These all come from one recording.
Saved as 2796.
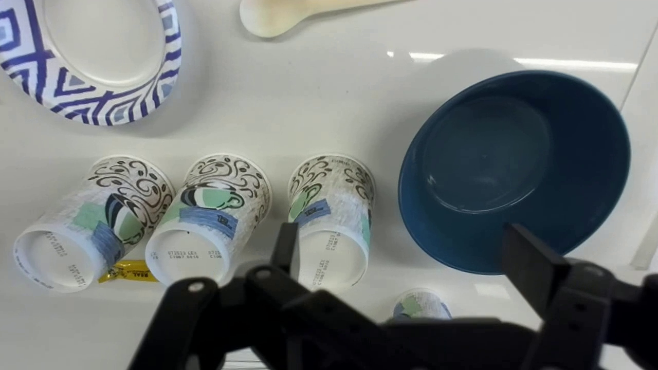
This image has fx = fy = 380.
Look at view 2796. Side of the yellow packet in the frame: left.
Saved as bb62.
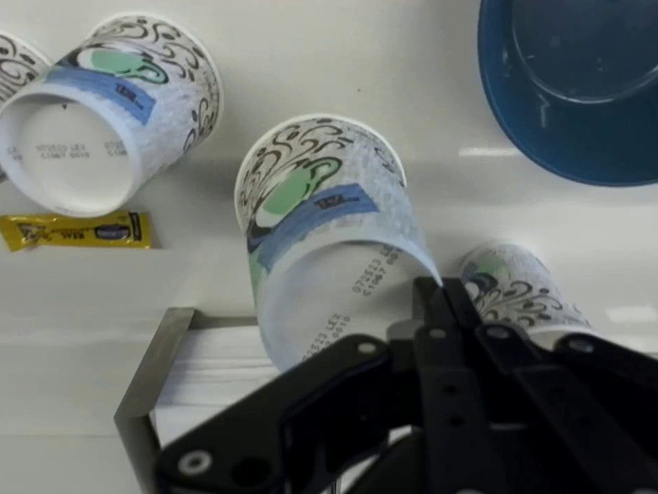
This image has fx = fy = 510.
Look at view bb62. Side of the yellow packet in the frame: left.
